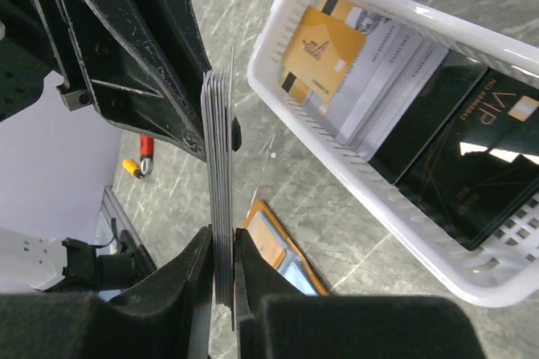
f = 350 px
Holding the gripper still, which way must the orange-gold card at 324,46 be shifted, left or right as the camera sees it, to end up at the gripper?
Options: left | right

left

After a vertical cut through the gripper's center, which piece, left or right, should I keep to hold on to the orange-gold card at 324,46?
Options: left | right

right

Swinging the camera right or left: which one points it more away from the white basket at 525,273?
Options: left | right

left

